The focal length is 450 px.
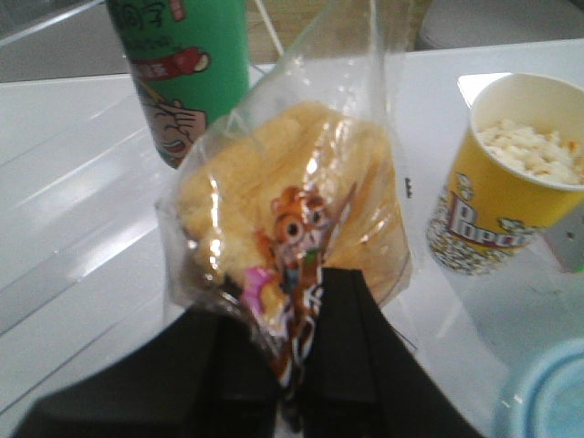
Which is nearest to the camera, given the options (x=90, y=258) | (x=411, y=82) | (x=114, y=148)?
(x=90, y=258)

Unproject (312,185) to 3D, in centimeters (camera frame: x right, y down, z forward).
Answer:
(0.5, -0.3, 11.1)

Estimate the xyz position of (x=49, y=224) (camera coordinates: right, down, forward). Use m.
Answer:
(-0.265, 0.028, 0.492)

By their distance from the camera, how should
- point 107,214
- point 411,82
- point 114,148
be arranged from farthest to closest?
1. point 411,82
2. point 114,148
3. point 107,214

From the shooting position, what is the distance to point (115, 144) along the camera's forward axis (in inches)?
22.14

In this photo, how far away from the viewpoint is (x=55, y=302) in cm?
43.8

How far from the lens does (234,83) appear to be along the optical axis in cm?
24.2

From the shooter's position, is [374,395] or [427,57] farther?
[427,57]

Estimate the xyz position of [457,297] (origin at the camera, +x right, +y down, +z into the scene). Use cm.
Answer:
(16.5, 9.8, 45.0)

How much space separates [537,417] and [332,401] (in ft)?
0.636

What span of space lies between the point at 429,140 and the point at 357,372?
0.524 m

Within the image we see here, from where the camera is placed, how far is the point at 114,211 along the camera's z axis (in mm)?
503

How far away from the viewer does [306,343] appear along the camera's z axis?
9.0 centimetres

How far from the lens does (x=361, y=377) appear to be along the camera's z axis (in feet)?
0.249

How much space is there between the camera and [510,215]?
1.161 feet

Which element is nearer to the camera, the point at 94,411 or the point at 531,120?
the point at 94,411

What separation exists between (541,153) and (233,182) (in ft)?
1.027

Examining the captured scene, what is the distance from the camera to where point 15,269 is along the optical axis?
460 millimetres

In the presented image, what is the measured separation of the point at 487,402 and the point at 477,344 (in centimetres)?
5.1

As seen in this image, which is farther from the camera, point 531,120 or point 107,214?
point 107,214

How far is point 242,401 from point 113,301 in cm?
40.6

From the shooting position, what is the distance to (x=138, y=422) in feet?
0.203

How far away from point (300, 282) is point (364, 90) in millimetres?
70
